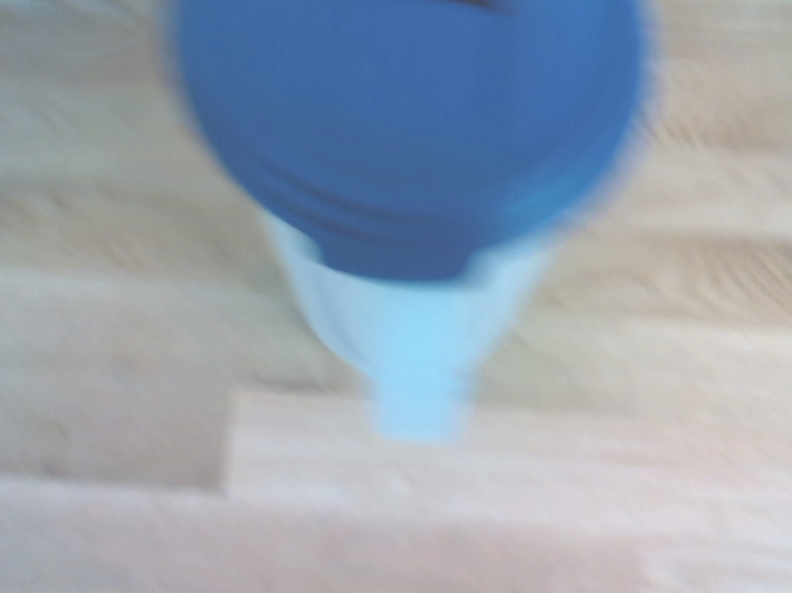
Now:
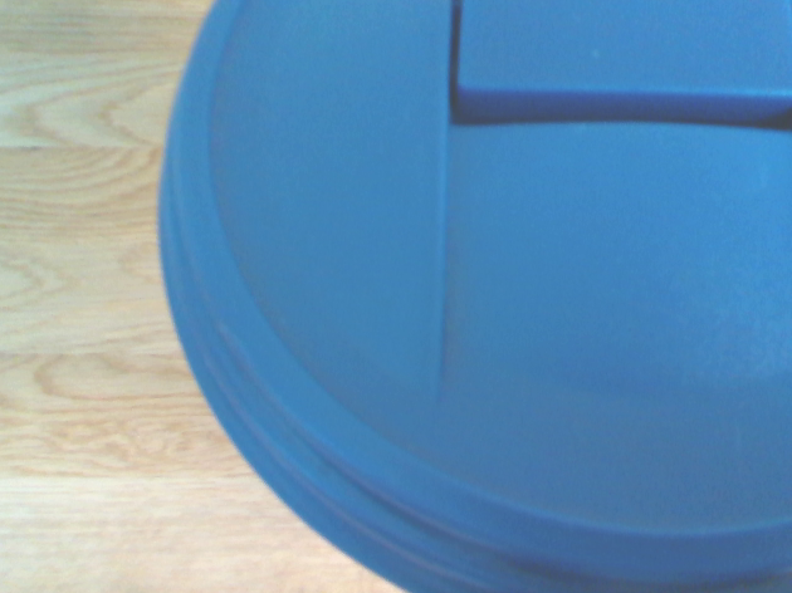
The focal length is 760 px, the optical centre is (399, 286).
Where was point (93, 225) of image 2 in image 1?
[93, 76]
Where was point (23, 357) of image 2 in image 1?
[39, 182]
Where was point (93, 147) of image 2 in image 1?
[91, 8]
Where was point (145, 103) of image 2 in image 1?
out of view
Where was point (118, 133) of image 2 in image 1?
out of view
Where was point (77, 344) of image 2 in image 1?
[83, 174]
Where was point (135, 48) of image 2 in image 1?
out of view
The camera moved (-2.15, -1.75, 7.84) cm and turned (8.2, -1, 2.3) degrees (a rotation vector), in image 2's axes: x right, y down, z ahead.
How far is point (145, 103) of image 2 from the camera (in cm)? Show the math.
Same point in image 1: out of view, so can't triangulate
Depth by eye ≈ 35.7 cm
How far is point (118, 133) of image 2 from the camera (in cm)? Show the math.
Same point in image 1: out of view, so can't triangulate
Depth by eye ≈ 35.1 cm
